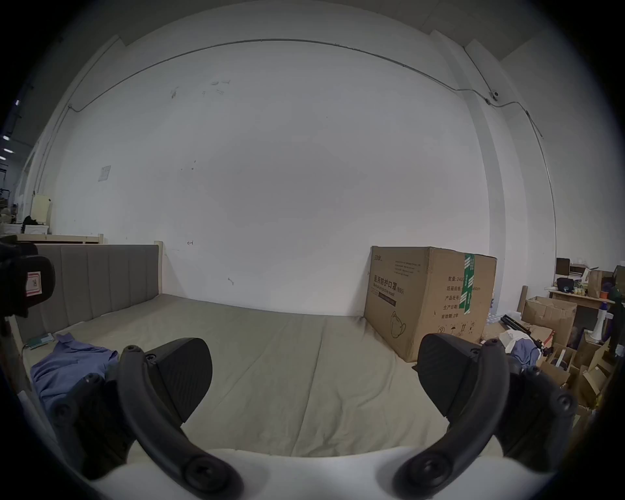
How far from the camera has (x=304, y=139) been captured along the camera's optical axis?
117.8 centimetres

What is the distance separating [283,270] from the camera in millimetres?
1185

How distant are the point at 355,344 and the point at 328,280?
1.636 feet

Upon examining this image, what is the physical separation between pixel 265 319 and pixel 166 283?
840 mm

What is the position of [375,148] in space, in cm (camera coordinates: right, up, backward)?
(47.6, 77.0, -121.2)

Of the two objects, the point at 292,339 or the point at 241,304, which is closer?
the point at 292,339

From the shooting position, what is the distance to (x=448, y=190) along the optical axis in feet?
4.098

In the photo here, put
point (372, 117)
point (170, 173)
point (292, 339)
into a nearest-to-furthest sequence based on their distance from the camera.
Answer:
point (292, 339) → point (170, 173) → point (372, 117)

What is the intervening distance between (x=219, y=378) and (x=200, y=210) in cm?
108.0

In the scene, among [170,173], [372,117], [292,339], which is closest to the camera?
[292,339]

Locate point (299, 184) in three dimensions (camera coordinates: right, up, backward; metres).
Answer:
(-0.087, 0.442, -1.184)

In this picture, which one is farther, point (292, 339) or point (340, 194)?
point (340, 194)

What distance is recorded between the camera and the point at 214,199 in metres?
1.134

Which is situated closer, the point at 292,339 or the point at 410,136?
the point at 292,339

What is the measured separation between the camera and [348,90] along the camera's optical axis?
118.7cm

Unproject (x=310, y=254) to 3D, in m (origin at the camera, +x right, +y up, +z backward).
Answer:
(-0.013, -0.026, -1.200)

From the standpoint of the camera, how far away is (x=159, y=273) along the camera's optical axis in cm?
105.2

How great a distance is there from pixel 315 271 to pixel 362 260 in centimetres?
33.0

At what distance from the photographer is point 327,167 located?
1.195 meters

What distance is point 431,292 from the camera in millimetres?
626

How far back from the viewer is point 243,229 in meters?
1.158

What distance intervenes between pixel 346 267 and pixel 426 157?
1152 millimetres

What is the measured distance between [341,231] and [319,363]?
2.719 feet
